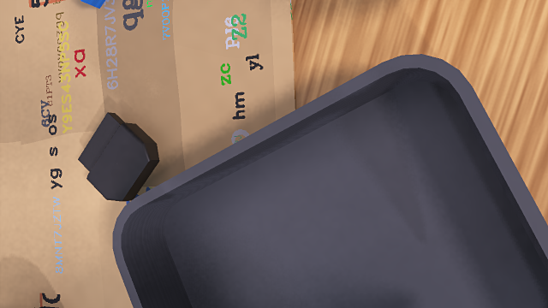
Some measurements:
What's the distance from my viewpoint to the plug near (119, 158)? 18.8 centimetres
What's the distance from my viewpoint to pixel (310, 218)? 16.6 centimetres
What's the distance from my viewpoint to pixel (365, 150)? 15.9 centimetres
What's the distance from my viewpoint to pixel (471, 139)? 14.7 centimetres
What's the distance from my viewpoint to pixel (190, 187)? 16.8 centimetres
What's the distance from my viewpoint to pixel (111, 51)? 20.2 centimetres
